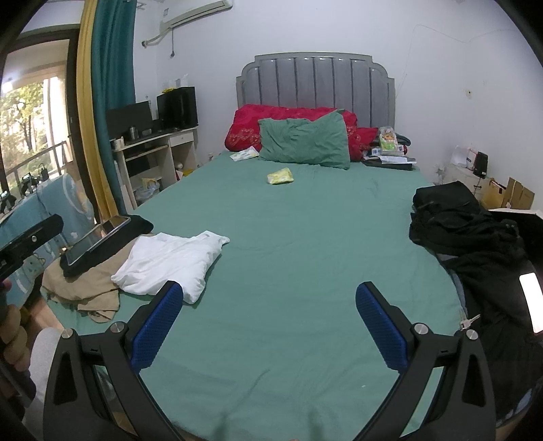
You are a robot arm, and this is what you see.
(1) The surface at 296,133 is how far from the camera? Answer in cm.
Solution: The surface at 296,133 lies at roughly 121 centimetres from the camera.
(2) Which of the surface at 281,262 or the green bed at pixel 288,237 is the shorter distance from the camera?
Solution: Of the green bed at pixel 288,237 and the surface at 281,262, the one nearer the lens is the surface at 281,262.
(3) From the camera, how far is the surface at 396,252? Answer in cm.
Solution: The distance between the lens and the surface at 396,252 is 47 centimetres.
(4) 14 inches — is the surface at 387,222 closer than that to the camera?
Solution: no
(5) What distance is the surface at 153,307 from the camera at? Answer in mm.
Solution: From the lens, the surface at 153,307 is about 79 millimetres away.
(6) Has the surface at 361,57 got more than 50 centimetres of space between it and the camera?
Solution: yes
